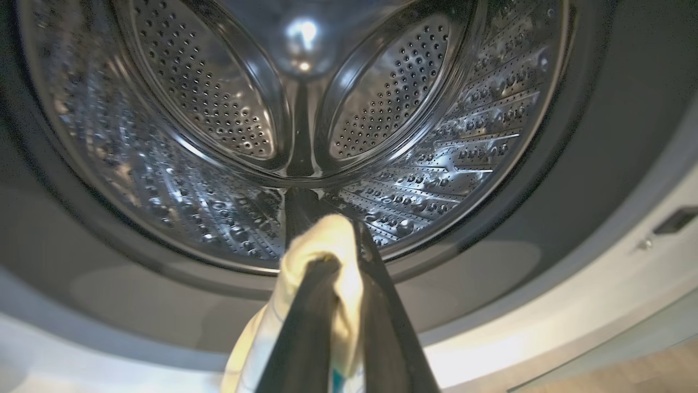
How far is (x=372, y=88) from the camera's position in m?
0.439

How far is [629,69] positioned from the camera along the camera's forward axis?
11.3 centimetres

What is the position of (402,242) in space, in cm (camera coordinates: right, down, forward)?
(5.3, 5.2, 26.7)

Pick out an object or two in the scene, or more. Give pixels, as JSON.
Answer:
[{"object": "grey rubber ring", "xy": [551, 218]}, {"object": "steel drum", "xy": [392, 103]}]

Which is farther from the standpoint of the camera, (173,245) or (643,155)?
(173,245)

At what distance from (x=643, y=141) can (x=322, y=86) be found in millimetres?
401

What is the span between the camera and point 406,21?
1.240 feet

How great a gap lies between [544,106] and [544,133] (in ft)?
0.058

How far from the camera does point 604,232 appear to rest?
130 millimetres

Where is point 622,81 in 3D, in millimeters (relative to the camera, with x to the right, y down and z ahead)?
(128, -51, 117)

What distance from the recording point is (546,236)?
6.40 inches

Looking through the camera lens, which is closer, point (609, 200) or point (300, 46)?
point (609, 200)

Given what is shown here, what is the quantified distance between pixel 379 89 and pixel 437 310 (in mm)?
350

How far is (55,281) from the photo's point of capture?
12.7 cm

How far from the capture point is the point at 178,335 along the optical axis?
17.1cm

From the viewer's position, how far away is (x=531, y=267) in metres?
0.166

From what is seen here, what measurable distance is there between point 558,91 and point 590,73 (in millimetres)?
24
